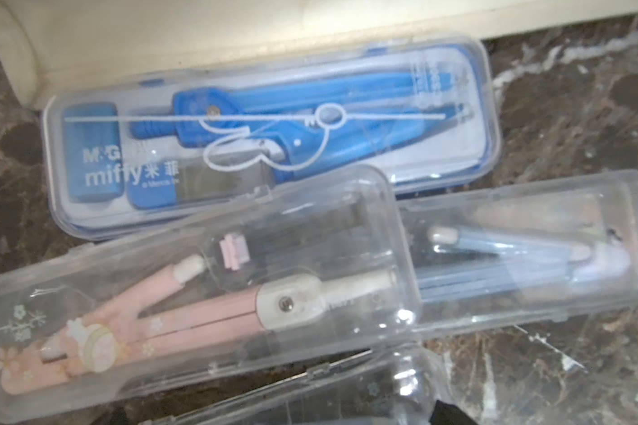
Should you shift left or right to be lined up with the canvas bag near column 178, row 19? Horizontally, the canvas bag near column 178, row 19 is offset from the gripper to the left.
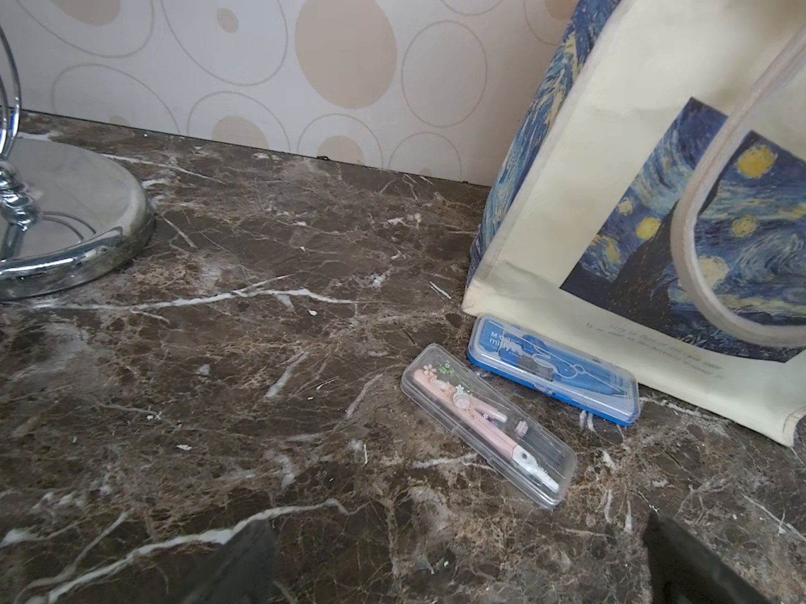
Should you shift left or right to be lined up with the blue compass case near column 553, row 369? Horizontally, the blue compass case near column 553, row 369 is offset from the gripper to the right.
